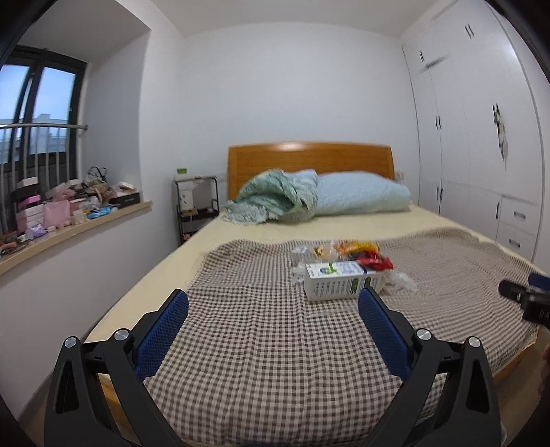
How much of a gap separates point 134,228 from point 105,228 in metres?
0.296

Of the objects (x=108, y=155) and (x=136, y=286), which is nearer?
(x=136, y=286)

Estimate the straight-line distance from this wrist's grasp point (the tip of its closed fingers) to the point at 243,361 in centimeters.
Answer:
27.4

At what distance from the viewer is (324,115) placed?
193.1 centimetres

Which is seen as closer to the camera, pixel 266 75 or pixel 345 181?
pixel 345 181

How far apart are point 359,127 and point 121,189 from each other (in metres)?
2.304

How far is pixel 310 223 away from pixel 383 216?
1.835ft

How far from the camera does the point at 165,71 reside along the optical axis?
147.0 centimetres

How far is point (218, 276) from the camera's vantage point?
65.0 cm

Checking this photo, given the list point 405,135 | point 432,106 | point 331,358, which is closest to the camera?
point 331,358

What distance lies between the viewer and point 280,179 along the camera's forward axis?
4.117ft

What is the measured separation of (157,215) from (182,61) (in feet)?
6.120

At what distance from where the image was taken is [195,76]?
1796mm

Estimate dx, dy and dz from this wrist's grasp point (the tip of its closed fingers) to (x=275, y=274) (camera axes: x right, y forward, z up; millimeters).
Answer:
(13, 508, -96)

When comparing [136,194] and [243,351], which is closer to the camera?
[243,351]

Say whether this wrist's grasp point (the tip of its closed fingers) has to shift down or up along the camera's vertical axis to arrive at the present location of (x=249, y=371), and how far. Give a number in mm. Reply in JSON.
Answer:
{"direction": "down", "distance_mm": 198}

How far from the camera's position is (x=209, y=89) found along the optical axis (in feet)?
6.071

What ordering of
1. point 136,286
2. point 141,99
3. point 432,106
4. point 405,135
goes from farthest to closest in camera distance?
point 405,135 → point 432,106 → point 141,99 → point 136,286

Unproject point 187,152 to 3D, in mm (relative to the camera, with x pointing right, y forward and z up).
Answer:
(-876, 2009, 827)

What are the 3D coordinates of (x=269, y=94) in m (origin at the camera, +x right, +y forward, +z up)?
(-0.020, 1.883, 1.425)

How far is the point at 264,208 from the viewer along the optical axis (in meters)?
1.275

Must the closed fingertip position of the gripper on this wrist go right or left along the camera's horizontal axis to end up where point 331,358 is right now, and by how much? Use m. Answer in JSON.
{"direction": "right", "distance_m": 0.106}

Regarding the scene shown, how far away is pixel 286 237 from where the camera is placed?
3.402 ft

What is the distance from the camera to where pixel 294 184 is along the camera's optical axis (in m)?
1.259

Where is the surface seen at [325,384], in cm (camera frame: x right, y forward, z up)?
(8.6, 26.3, -24.1)

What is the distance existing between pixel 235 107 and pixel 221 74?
0.478 meters

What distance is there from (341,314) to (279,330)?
0.469ft
